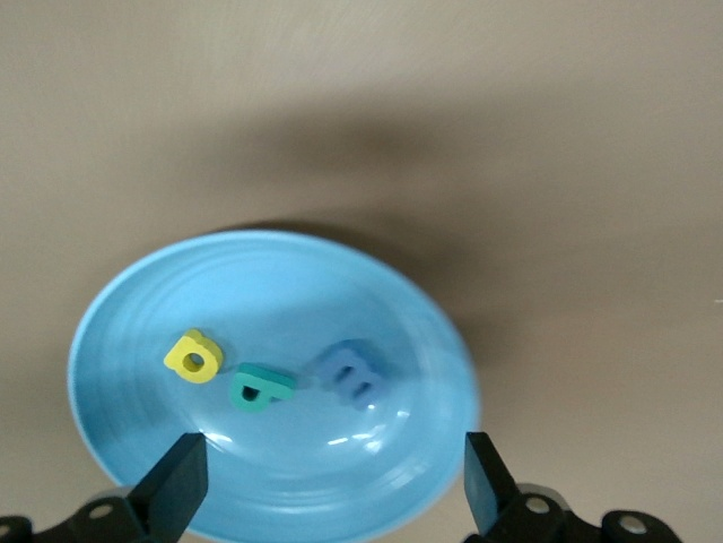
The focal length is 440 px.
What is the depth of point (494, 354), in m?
0.238
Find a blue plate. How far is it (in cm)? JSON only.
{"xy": [136, 451], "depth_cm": 23.8}
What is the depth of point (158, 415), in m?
0.238
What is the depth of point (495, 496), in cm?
11.5
